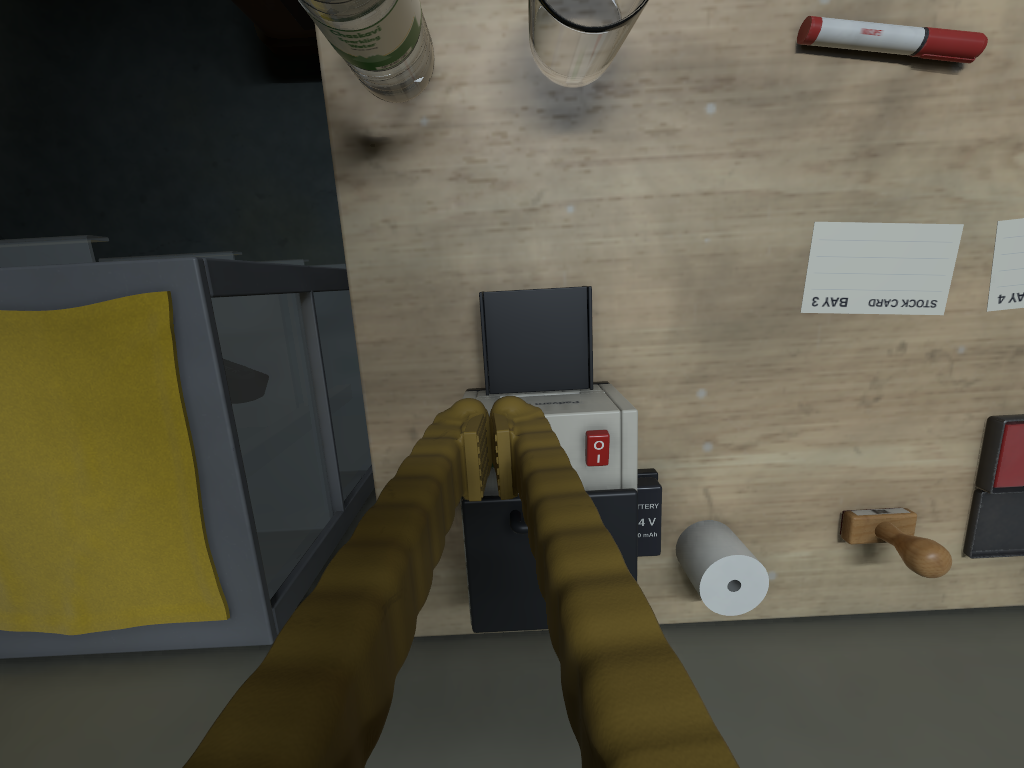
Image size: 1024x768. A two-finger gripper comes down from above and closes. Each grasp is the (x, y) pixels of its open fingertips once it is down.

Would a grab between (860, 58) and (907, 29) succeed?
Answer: No

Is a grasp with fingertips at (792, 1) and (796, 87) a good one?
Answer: No

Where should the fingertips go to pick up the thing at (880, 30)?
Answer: [[877, 71], [890, 15]]

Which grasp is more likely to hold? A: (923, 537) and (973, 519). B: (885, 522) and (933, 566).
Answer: B

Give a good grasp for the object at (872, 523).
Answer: [[871, 552], [947, 538]]

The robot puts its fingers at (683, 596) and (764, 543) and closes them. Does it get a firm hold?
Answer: Yes

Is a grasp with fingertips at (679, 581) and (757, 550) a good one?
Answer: Yes

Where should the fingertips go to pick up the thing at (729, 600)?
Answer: [[681, 588], [755, 539]]

